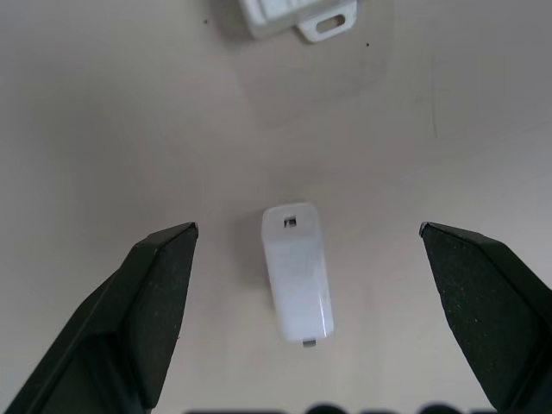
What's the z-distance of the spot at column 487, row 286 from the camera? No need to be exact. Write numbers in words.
seventy-three millimetres
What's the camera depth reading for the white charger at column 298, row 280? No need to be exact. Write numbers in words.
one hundred thirty-four millimetres
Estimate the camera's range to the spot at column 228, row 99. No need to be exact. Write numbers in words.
one hundred thirty-two millimetres
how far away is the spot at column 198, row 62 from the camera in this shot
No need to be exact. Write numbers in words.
one hundred twenty-six millimetres
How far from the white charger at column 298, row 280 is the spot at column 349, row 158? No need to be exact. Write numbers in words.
fifty-five millimetres
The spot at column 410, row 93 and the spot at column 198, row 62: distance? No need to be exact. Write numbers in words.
eighty-four millimetres
